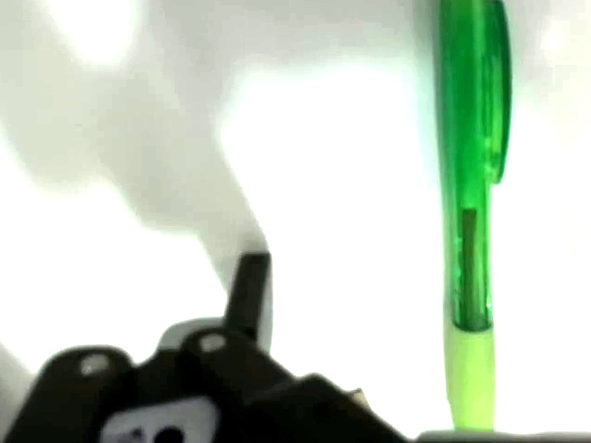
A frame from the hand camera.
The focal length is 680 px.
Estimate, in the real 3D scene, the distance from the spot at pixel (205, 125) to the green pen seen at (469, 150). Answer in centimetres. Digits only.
5.9
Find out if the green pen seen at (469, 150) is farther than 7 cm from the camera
Yes.
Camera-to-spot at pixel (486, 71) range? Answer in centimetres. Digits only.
14.5
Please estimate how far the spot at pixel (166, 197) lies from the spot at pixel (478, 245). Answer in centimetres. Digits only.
7.5
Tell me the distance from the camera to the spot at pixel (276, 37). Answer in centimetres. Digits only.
14.3
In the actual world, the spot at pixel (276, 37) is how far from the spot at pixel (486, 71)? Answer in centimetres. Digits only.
4.6
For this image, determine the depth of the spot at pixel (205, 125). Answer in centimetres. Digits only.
14.9
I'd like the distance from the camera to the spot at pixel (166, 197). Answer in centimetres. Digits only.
15.4
